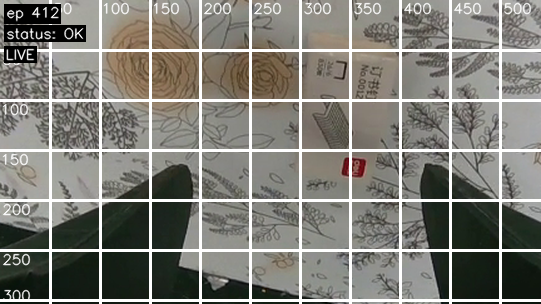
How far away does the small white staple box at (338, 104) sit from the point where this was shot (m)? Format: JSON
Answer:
{"value_m": 0.179}
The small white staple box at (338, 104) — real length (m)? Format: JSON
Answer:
{"value_m": 0.055}
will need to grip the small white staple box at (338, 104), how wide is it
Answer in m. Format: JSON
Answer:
{"value_m": 0.031}
